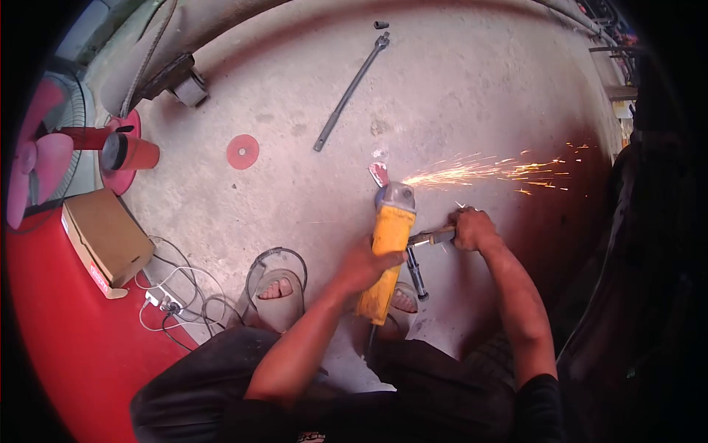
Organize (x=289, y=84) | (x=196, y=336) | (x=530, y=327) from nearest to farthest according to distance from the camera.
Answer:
(x=530, y=327), (x=289, y=84), (x=196, y=336)

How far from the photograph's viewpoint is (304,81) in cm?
43.3

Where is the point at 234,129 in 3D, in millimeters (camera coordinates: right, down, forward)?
(-268, -232, 430)

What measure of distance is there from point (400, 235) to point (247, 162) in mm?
361

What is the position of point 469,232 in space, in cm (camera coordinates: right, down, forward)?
(25.5, 0.2, 44.0)

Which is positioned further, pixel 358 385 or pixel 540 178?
pixel 358 385

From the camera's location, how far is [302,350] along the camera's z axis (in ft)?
1.000

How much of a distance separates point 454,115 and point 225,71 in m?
0.601

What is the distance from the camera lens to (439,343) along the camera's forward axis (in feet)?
2.104

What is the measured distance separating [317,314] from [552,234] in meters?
0.837

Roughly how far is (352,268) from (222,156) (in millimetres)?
387

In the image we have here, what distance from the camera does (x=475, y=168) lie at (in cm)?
52.3

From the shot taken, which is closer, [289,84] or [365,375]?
[289,84]

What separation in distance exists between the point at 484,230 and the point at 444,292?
26.2 centimetres

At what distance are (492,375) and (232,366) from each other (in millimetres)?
593

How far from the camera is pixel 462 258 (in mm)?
591

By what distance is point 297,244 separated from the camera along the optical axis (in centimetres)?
51.3

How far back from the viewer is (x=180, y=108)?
389mm

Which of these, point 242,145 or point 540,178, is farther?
point 540,178

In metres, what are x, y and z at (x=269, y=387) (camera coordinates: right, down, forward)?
(-0.124, 0.237, 0.265)

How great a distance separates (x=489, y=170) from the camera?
0.519 metres

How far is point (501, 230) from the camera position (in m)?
0.606

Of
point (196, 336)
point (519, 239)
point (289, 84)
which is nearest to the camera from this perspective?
point (289, 84)
